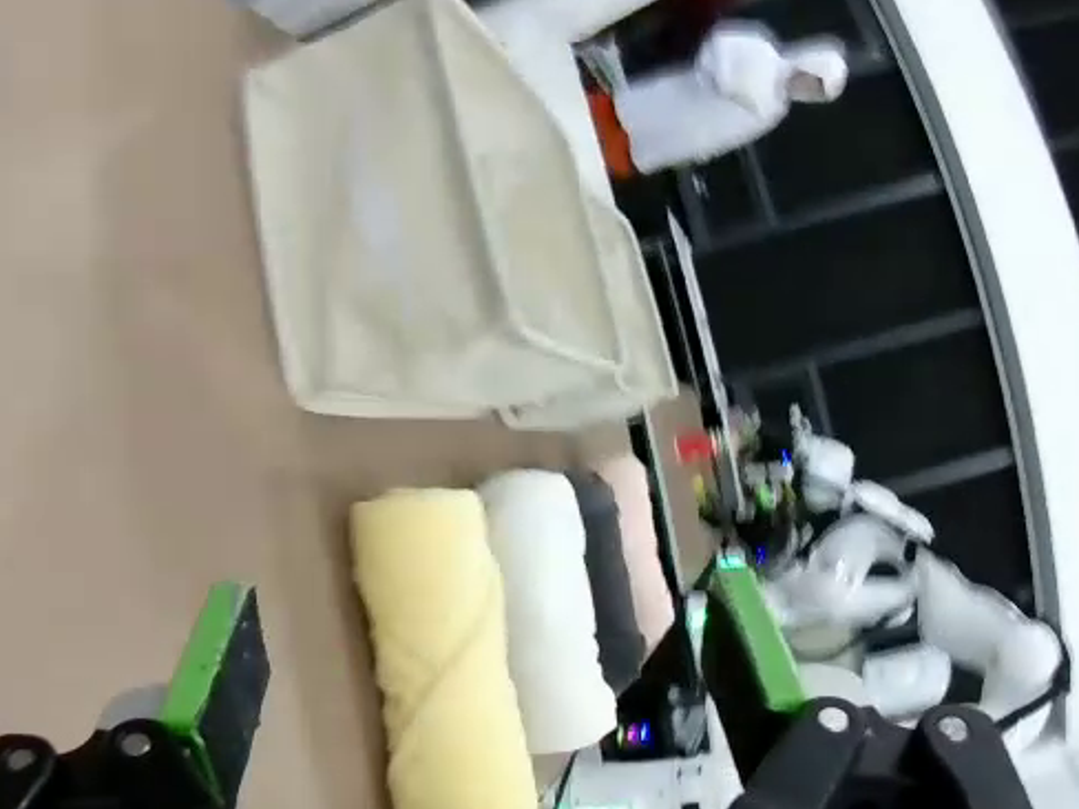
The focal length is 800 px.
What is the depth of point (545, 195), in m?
0.670
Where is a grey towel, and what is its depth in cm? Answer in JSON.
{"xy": [617, 635], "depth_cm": 69.6}
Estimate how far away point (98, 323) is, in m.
0.313
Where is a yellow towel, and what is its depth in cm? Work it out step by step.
Location: (425, 571)
Edge pixels: (383, 689), (508, 668)
Size in pixels = √((508 - 383)² + (689 - 668)²) = 127 px
Physical size ≈ 6.9 cm
Distance from the camera = focal length × physical size / size in pixels = 800 × 6.9 / 127 = 43.5 cm
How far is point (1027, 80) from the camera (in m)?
3.247
